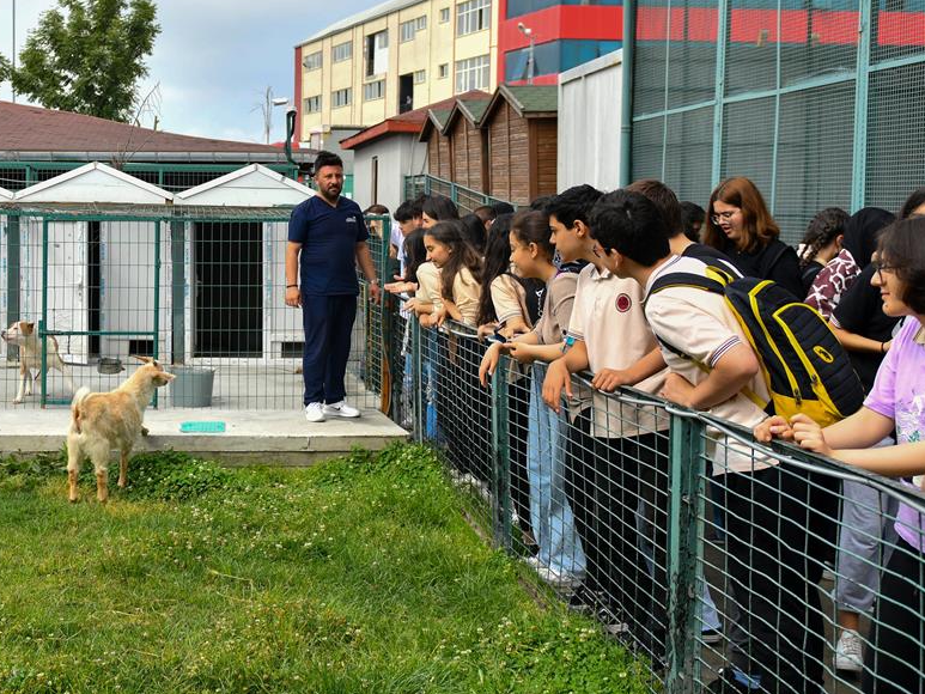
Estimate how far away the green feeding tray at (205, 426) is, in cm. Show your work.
Edge pixels: (179, 426), (226, 426)
Physical size ≈ 34.5 cm
Size in pixels = 226 − 179 = 47 px
Focal length ≈ 1220 px
Distance from the camera = focal length × physical size ÷ size in pixels = 1220 × 34.5 ÷ 47 = 895.5 cm
